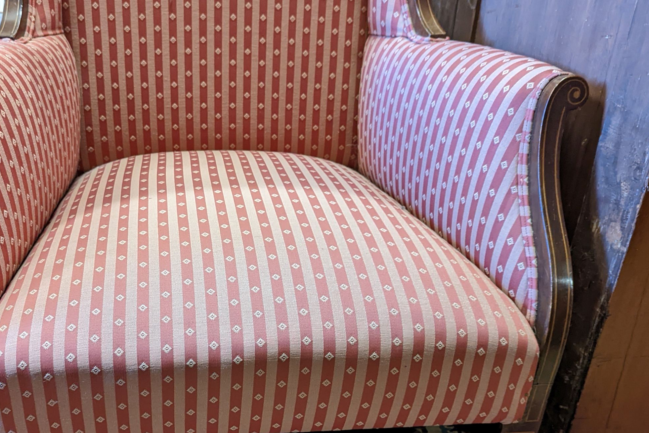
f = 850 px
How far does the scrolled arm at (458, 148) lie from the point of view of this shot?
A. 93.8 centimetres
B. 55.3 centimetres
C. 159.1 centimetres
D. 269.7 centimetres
A
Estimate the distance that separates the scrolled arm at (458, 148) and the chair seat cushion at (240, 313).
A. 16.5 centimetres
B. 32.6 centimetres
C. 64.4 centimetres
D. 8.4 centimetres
B
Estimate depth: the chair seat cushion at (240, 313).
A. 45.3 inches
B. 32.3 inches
B
